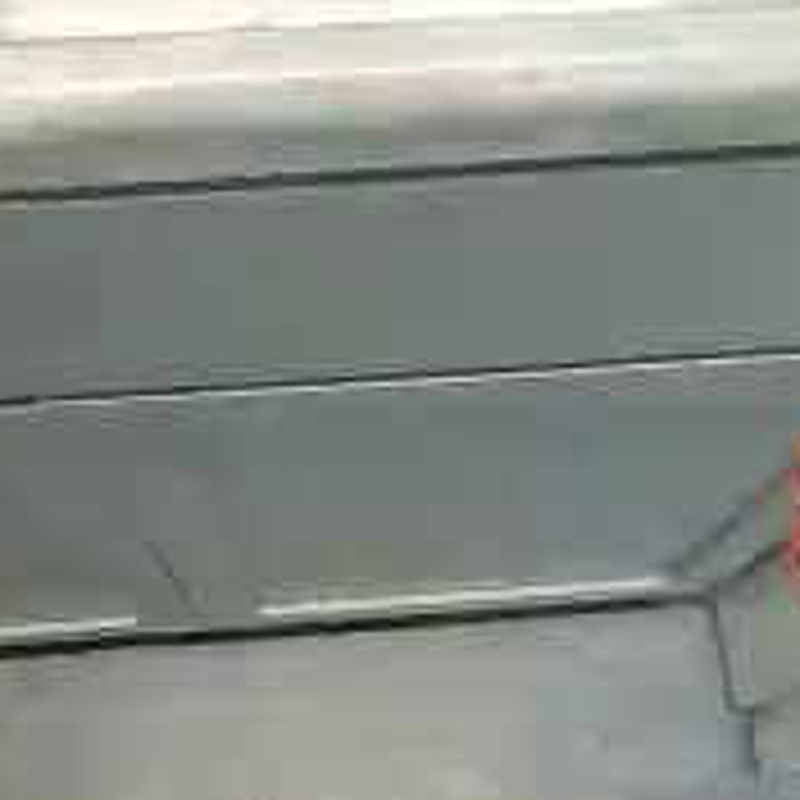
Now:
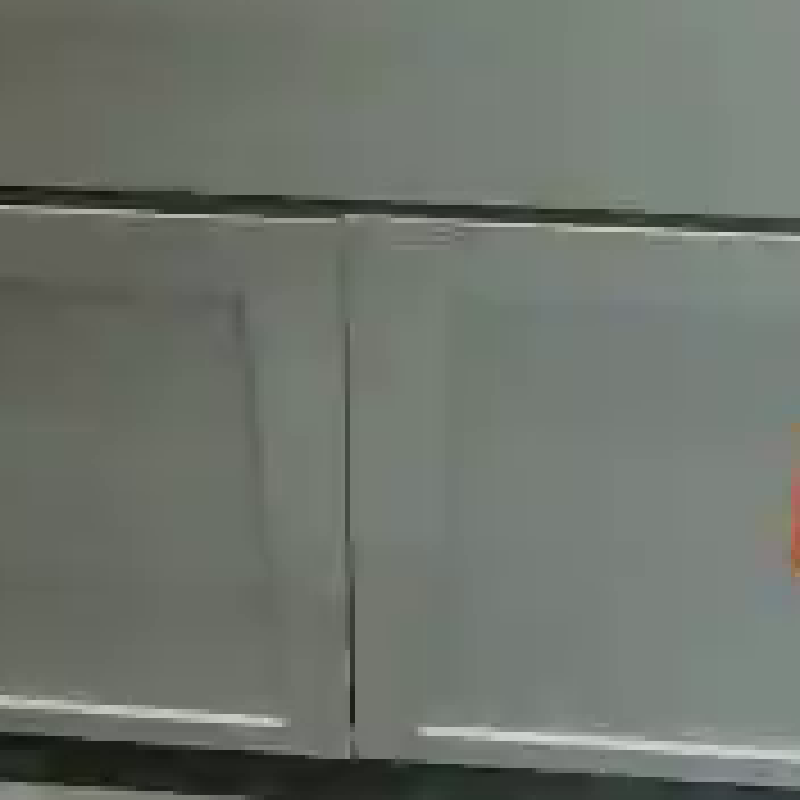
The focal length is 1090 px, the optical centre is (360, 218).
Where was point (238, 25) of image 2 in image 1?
out of view
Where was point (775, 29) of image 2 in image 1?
[475, 265]
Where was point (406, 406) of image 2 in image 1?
[175, 480]
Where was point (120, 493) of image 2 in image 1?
out of view
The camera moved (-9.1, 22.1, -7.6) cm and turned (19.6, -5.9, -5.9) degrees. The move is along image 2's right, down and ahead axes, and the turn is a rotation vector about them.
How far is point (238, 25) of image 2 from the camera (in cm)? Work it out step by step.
In image 1: out of view, so can't triangulate
Depth ≈ 43.7 cm
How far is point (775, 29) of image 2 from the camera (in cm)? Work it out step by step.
In image 1: (475, 265)
Lens distortion: small
Without the rotation = (475, 265) rotated by (-19.6, 5.9, 5.9) degrees = (579, 683)
Shift in y = 683 - 29 = 654 px
Pixels from centre = 683 - 218 = 465 px
Depth = (focal length × move down - pixels from centre × move ahead) / shift = (1090 × 22.1 - 465 × (-7.6)) / 654 = (24089 - (-3534)) / 654 = 27623 / 654 = 42.2 cm
